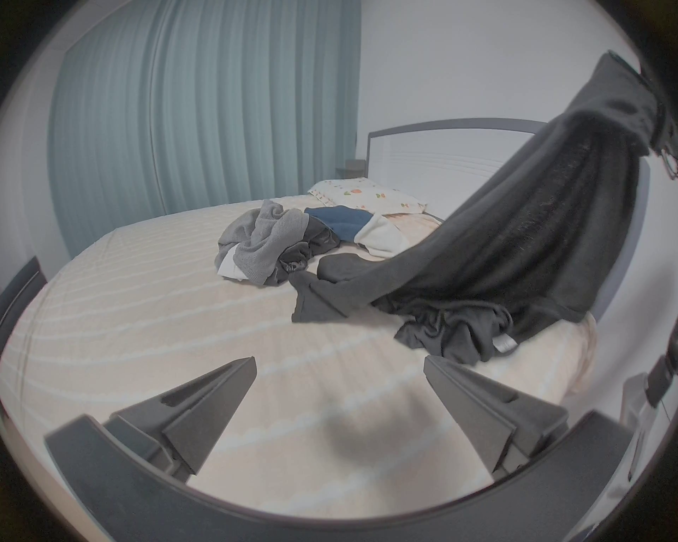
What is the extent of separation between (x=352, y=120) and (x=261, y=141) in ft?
2.58

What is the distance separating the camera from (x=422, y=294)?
0.25 metres

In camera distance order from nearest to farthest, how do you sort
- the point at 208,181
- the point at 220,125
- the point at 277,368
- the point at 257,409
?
the point at 257,409 → the point at 277,368 → the point at 220,125 → the point at 208,181

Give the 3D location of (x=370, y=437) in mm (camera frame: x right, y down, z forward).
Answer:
(33, 170, 145)

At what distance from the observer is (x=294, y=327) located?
0.27m

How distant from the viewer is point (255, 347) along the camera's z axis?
0.24 metres

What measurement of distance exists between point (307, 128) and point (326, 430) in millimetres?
1741

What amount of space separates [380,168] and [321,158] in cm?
64.3

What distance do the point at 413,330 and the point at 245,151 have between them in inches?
63.36

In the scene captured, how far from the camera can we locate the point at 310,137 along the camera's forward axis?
1.30 metres

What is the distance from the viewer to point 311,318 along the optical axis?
28.6cm

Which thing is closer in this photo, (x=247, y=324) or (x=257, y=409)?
(x=257, y=409)

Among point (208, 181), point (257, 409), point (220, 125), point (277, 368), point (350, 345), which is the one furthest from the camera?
point (208, 181)

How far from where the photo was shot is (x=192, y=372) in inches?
7.37

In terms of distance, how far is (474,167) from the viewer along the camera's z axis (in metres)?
0.51

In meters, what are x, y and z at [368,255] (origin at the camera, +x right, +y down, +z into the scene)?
(0.080, -0.040, 0.480)

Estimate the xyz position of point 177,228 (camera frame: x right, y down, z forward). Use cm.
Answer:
(-75.5, -20.0, 68.2)

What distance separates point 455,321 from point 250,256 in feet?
1.15

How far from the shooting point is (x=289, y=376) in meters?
0.20

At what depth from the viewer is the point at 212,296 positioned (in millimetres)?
317

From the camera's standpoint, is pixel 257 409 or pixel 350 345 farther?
pixel 350 345

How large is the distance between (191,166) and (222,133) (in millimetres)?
355
